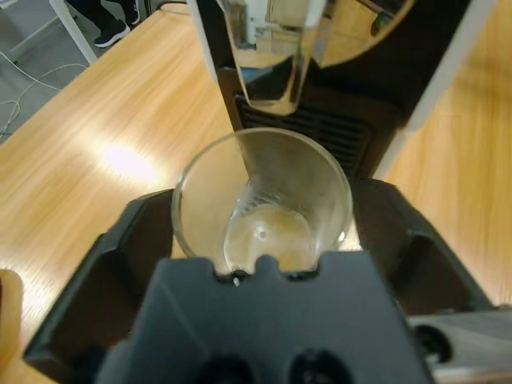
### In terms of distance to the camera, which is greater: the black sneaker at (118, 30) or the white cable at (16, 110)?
The black sneaker.

